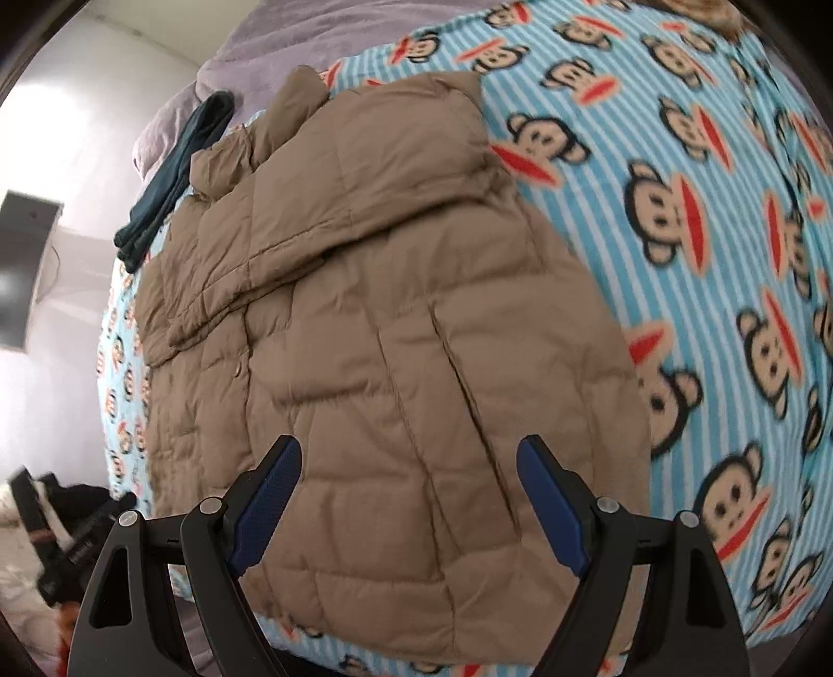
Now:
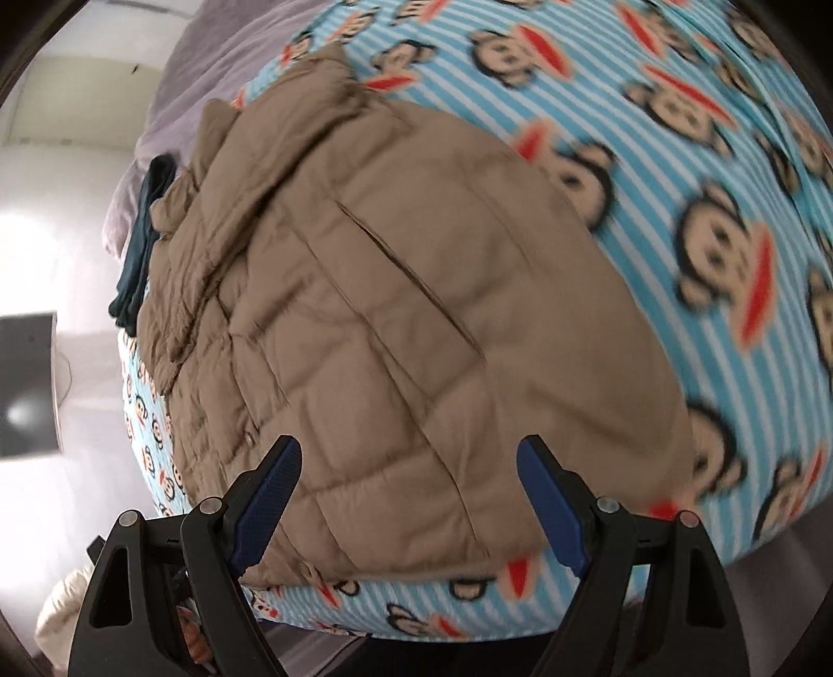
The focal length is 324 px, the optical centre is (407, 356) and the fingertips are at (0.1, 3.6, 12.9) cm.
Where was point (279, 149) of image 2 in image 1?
[379, 197]
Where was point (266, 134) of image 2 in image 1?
[365, 161]
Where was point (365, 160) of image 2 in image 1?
[480, 277]
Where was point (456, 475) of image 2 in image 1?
[458, 606]
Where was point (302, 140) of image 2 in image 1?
[412, 203]
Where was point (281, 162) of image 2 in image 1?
[376, 216]
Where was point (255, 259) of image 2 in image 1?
[306, 310]
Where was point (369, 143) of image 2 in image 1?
[492, 260]
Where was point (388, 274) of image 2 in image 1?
[467, 441]
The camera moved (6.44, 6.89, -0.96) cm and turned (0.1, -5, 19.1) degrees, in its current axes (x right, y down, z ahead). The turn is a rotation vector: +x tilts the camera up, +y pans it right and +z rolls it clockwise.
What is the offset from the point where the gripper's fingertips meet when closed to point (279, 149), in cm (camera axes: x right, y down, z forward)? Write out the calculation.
Match in image 1: (379, 197)
Lens distortion: too large to triangulate
Estimated depth ≈ 19.8 cm
Right of the camera ≈ -9.9 cm
Down from the camera ≈ -16.0 cm
Offset = (right, down, depth) - fingertips = (-9.9, -16.0, 19.8) - (0.1, 3.6, 12.9) = (-10.0, -19.6, 6.9) cm
Is that point where the fingertips would close? no
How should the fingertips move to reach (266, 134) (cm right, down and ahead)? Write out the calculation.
Match in image 1: (365, 161)
Lens distortion: too large to triangulate
Estimated depth ≈ 20.7 cm
Right of the camera ≈ -12.0 cm
Down from the camera ≈ -18.9 cm
Offset = (right, down, depth) - fingertips = (-12.0, -18.9, 20.7) - (0.1, 3.6, 12.9) = (-12.1, -22.5, 7.8) cm
Is that point where the fingertips would close? no
